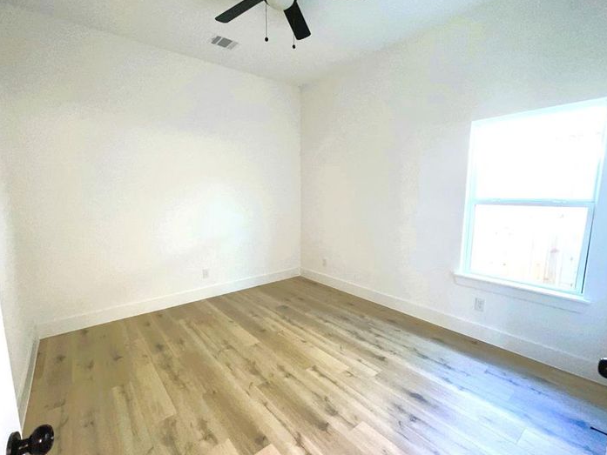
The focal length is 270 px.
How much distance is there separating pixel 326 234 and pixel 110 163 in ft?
9.06

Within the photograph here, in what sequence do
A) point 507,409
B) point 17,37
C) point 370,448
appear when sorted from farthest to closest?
point 17,37, point 507,409, point 370,448

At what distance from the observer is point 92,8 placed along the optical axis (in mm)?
2215

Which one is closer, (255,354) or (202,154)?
(255,354)

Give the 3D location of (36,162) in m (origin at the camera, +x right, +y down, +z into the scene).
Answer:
(-2.40, -0.58, 2.30)

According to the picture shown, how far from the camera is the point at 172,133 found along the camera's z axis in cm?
303

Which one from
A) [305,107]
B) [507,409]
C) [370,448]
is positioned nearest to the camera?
[370,448]

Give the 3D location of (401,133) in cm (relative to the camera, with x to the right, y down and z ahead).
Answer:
(105, -101, 297)

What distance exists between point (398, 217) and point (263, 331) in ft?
6.25

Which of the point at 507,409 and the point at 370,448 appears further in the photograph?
the point at 507,409

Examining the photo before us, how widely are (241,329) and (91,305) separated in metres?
1.57

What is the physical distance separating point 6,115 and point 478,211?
13.9 ft

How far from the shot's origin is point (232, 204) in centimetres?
360

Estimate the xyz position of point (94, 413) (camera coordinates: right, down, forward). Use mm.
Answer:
(-1320, 1174, 1623)

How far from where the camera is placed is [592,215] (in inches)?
78.8

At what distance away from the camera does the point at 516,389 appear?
1951mm

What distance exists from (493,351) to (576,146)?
1.73 m

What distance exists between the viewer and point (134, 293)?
2.92 m

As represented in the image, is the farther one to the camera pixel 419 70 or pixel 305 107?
pixel 305 107

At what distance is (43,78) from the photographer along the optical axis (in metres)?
2.29

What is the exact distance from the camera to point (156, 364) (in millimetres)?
2094

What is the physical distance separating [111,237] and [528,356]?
4.00 metres

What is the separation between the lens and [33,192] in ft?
7.56
